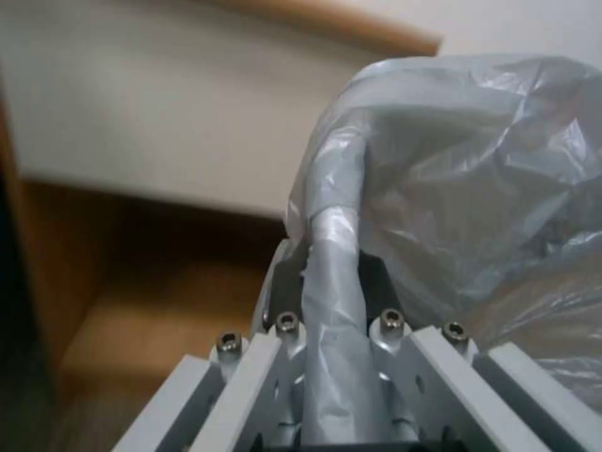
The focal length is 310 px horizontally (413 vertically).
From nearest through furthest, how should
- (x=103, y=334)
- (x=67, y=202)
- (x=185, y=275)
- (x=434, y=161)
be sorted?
(x=434, y=161), (x=67, y=202), (x=103, y=334), (x=185, y=275)

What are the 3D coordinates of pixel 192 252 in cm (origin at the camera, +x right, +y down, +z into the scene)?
(-21.5, 3.1, 60.4)

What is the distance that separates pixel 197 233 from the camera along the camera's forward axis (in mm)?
643

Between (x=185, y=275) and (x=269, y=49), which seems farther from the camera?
(x=185, y=275)

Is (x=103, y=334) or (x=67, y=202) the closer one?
(x=67, y=202)

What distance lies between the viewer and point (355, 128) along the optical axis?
15.0 cm

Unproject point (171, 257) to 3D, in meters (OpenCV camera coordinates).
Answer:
(-0.246, 0.038, 0.581)

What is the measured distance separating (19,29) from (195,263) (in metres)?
0.378

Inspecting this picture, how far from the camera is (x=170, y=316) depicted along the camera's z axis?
49.5 cm

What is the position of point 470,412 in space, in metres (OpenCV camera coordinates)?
(0.037, 0.030, 0.066)

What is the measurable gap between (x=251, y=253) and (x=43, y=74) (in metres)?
0.419

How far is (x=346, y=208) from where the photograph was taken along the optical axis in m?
0.133

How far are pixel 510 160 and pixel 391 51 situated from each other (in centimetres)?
16.5

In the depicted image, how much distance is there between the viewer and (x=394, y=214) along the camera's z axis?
6.65 inches

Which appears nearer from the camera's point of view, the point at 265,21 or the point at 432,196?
the point at 432,196

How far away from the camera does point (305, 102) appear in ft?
0.978

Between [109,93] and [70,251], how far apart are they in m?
0.203

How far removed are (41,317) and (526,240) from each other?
48.1cm

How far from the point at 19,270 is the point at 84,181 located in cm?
31.2

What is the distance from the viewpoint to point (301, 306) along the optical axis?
0.113 metres

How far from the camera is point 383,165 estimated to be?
0.157 meters

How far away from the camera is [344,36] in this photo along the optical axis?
0.273 m

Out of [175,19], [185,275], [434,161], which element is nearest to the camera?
[434,161]
